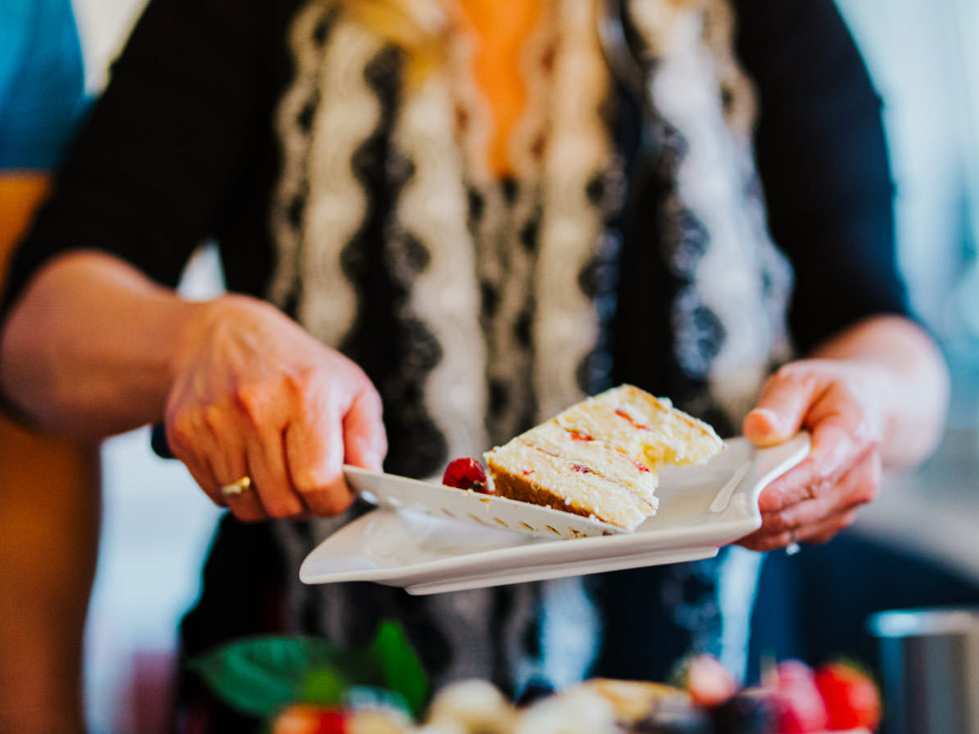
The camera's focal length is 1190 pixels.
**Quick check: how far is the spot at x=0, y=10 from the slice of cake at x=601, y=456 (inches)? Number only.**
19.6

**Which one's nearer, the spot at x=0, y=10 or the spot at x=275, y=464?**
spot at x=275, y=464

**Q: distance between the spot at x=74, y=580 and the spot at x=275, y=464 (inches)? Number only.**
14.2

